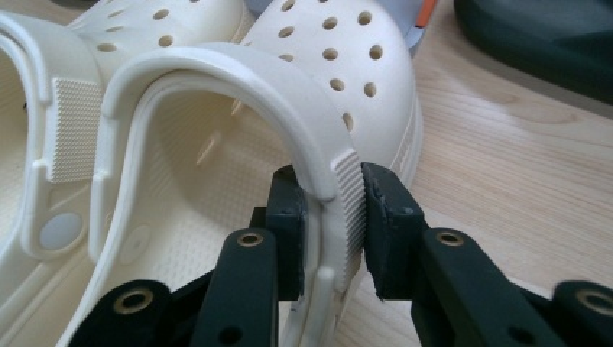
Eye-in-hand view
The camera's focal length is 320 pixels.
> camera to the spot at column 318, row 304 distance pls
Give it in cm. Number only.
8.6
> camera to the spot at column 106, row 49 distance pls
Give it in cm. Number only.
13.2
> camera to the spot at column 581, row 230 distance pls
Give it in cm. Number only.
15.7
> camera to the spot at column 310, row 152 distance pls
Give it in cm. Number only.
8.0
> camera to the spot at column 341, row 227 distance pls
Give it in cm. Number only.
8.3
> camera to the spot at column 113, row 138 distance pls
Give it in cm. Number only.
9.6
